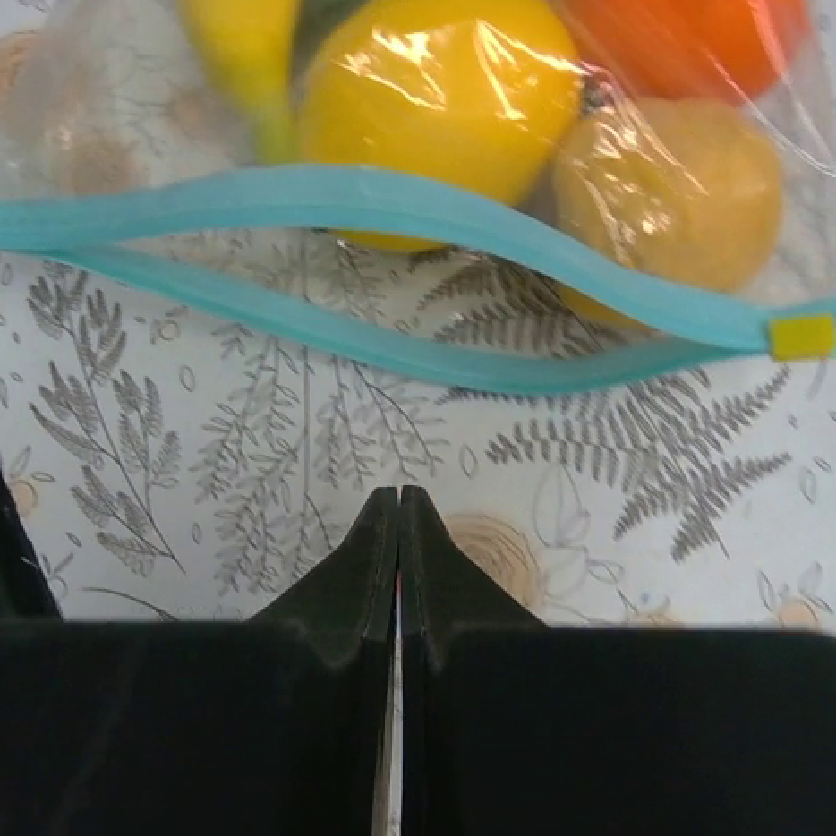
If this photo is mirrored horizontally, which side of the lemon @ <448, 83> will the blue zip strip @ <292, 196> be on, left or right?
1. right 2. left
1

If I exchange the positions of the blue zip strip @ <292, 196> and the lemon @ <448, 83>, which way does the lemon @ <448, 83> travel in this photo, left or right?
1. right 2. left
2

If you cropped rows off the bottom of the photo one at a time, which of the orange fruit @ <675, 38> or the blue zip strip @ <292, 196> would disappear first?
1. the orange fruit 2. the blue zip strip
2

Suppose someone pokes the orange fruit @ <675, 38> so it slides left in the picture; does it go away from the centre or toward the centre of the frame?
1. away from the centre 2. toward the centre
2

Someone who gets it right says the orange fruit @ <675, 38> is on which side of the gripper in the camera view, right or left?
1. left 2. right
2

